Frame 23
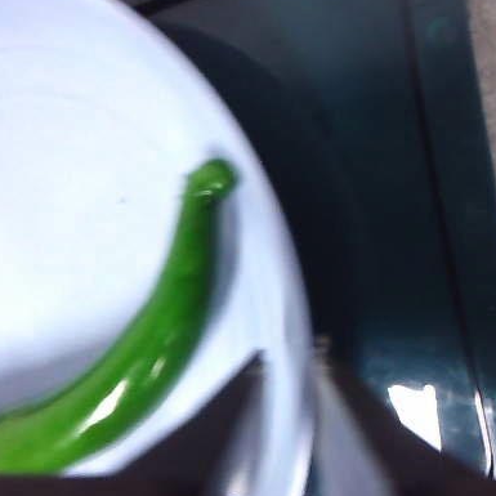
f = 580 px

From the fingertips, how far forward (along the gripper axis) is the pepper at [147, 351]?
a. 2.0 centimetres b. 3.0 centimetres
a
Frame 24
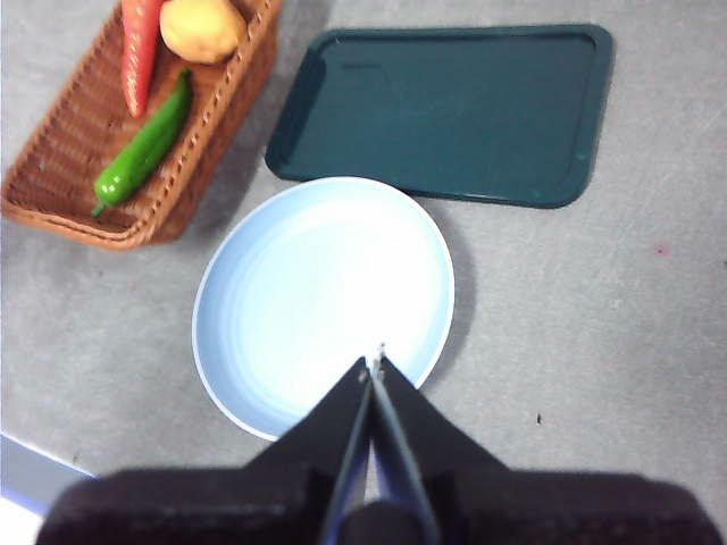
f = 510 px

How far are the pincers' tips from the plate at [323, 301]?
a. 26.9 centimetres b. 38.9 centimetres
a
